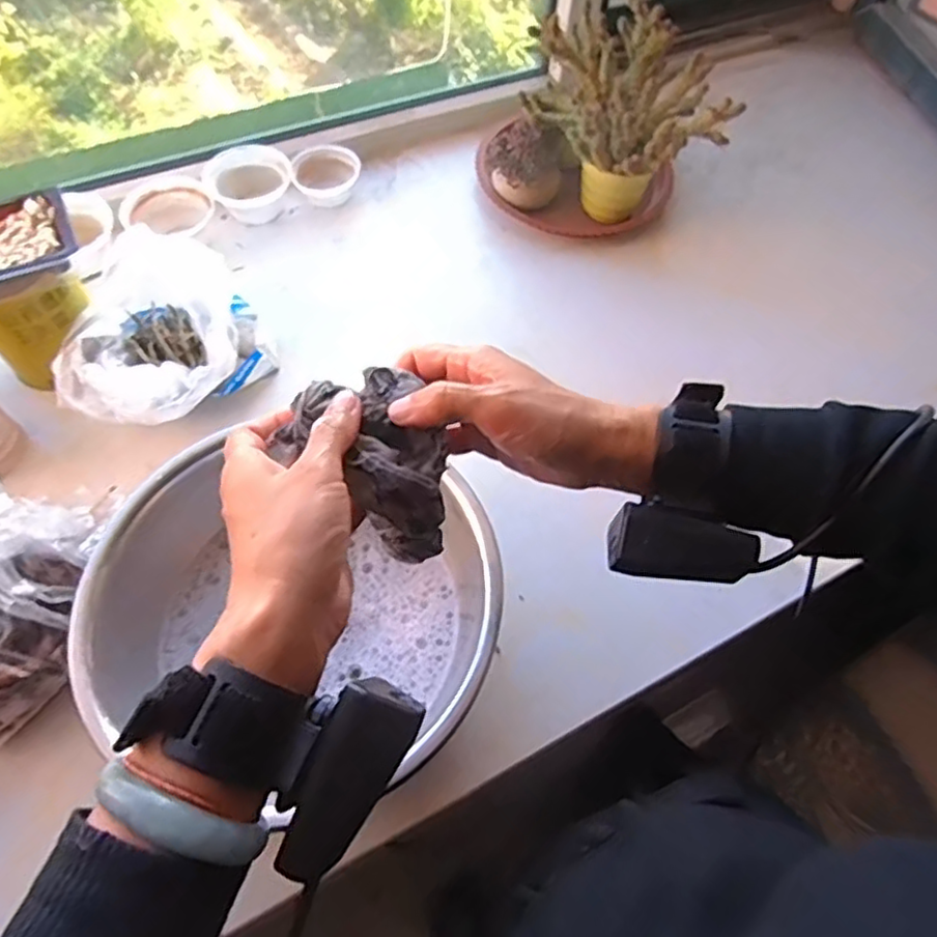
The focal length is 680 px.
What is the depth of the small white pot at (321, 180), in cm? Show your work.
Opposite edges: (292, 172), (361, 172)
Real size ≈ 8.7 cm
Size in pixels = 361 - 292 = 69 px
Distance from the camera = focal length * real size / size in pixels = 680 * 8.7 / 69 = 85.7 cm
